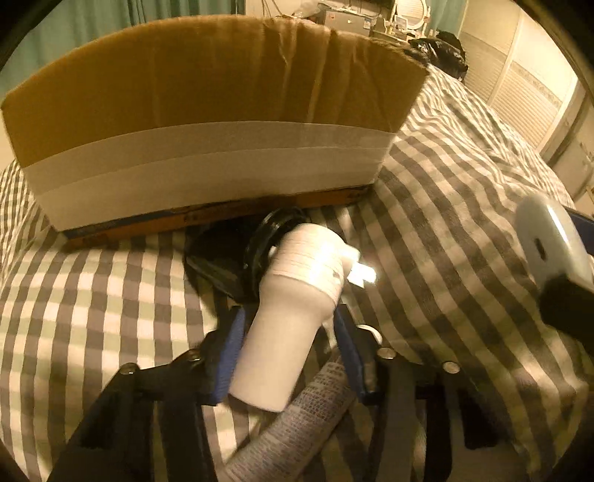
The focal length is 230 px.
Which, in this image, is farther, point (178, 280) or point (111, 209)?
point (178, 280)

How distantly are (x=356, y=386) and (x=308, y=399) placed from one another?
2.5 centimetres

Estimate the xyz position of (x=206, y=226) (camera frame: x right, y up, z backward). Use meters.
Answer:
(-0.046, 0.015, -0.124)

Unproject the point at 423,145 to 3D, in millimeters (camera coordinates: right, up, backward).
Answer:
(94, 75, -125)

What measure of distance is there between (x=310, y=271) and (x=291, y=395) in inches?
2.33

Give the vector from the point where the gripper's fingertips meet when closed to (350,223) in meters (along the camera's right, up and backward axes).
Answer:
(0.043, 0.055, -0.017)

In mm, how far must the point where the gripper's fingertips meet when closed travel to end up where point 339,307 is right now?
37

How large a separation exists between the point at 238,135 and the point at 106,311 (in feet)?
0.333

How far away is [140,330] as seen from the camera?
0.297 feet

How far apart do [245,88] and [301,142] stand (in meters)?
0.036

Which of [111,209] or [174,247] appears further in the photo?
[174,247]

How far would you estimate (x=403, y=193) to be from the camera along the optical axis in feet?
0.395

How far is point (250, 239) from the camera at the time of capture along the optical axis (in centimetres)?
11.1

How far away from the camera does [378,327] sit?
113 millimetres

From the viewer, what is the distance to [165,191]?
0.089 m

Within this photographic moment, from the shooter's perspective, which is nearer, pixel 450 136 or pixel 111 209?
pixel 111 209

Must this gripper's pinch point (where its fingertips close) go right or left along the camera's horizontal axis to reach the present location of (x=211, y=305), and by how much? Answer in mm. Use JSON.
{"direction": "left", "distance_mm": 42}

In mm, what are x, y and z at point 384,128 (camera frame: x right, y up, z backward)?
(50, 64, -97)

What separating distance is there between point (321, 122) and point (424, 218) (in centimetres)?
7.5

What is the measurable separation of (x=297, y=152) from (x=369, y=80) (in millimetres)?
48

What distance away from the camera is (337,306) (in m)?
0.105

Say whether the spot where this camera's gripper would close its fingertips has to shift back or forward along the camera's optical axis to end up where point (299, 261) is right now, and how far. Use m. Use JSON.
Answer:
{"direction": "back", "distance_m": 0.030}

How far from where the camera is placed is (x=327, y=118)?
0.274 ft

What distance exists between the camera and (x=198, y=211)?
108 mm

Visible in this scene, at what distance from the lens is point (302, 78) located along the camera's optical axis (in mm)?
65
